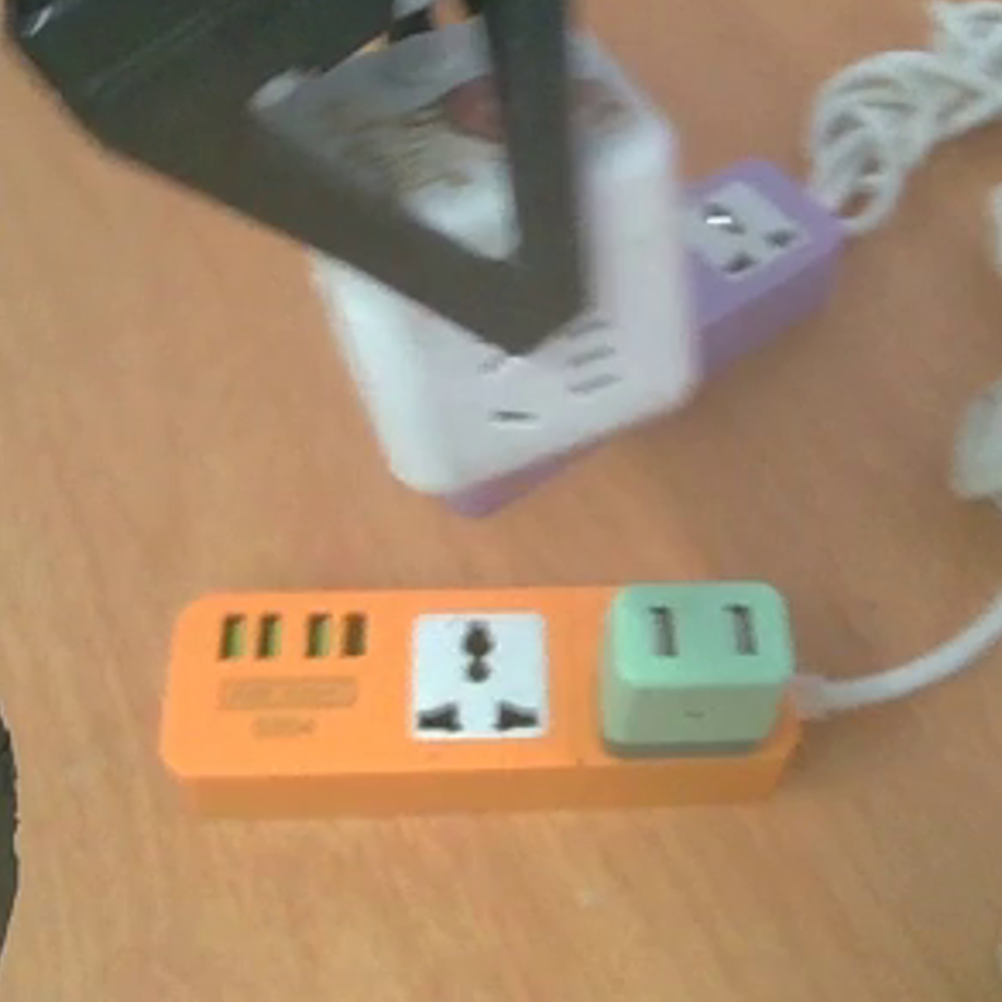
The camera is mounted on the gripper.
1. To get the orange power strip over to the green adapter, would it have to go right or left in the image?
right
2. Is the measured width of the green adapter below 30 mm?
no
